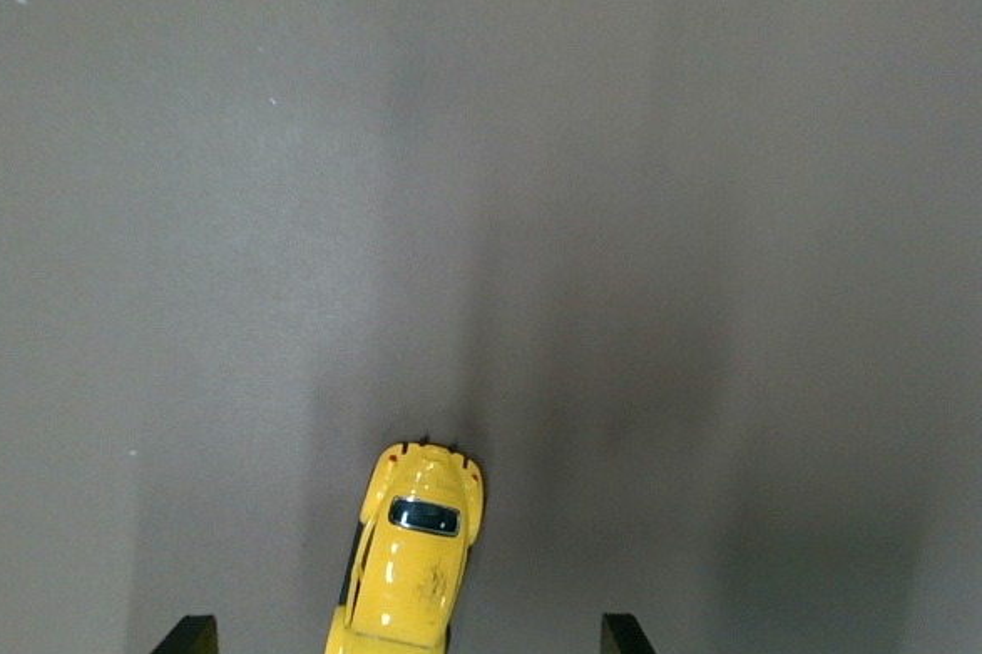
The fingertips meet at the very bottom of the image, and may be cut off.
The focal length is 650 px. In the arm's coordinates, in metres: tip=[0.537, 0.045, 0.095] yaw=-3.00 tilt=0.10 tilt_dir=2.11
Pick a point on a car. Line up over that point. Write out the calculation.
Car: at (422, 509)
Spot straight below the gripper: (415, 519)
Error right in the image ≈ 0.003 m
Error up in the image ≈ 0.004 m
Image right, in the arm's axes = (cos(yaw), sin(yaw)) = (cos(-3.00), sin(-3.00)) = (-0.990, -0.141)
Image up, in the arm's axes = (-sin(yaw), cos(yaw)) = (0.141, -0.990)
Move = error right × image right + error up × image up = 0.003 × (-0.990, -0.141) + 0.004 × (0.141, -0.990) = (-0.002, -0.004) m
Goal = tip + move = (0.537, 0.045) + (-0.002, -0.004) = (0.535, 0.041) m
Length of the move = √((-0.002)² + (-0.004)²) = 0.004 m
Lined up before moving (within 0.02 m)? 0.004 < 0.02, so yes
